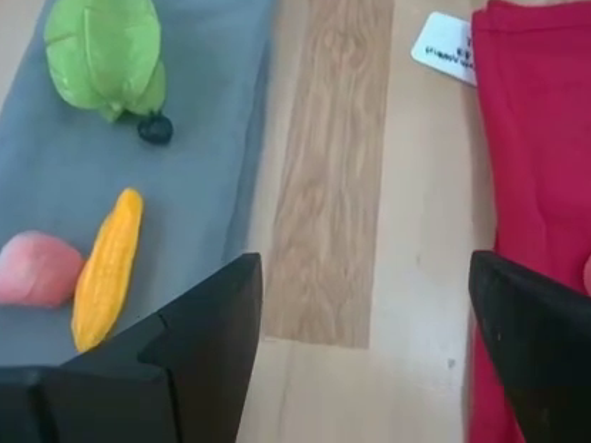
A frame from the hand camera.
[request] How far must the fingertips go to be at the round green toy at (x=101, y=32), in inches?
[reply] ~6.1 in
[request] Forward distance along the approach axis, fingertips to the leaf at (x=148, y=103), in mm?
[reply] ~109 mm
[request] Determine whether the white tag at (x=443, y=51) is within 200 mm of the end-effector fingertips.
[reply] Yep
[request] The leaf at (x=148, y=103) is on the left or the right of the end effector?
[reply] Left
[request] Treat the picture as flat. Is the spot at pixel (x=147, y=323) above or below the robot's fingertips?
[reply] Below
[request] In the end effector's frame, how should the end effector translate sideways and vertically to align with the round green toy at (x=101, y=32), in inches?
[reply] 4.0 in left, 2.0 in up
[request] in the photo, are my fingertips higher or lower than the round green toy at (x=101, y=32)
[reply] Lower
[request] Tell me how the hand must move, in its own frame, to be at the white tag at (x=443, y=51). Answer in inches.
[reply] 2.1 in right, 1.5 in up, 6.3 in forward
